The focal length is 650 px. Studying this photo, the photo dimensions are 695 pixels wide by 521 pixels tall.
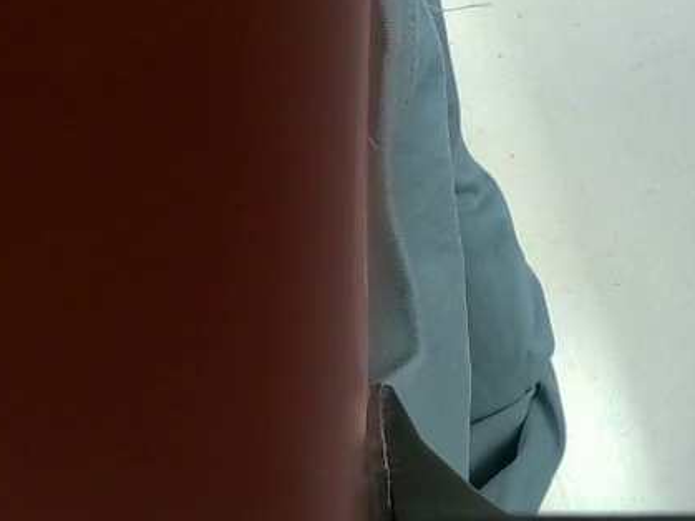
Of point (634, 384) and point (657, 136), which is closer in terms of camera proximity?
point (634, 384)

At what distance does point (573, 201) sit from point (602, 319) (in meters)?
0.10

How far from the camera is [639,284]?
0.49 meters

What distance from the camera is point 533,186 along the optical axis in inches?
20.54

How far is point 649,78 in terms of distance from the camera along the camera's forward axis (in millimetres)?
563

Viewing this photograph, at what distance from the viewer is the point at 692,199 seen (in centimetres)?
52.3

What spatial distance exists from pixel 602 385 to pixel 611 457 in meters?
0.05

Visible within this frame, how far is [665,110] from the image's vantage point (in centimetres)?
55.3

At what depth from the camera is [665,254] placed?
19.86 inches

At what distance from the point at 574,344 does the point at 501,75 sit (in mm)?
237

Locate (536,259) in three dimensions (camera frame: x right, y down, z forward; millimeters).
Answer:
(147, 0, 499)

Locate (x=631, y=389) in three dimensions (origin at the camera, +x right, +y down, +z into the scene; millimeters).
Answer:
(211, 95, 465)

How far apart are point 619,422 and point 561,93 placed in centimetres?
27.7

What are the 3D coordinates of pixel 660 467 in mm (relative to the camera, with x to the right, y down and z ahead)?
(227, 149, 445)

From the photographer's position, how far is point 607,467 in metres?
0.44

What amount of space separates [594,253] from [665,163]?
10.8 centimetres

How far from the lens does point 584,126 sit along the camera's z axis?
0.54 m

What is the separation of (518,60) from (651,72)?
118 mm

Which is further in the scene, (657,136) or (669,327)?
(657,136)

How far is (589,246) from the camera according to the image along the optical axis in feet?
1.66
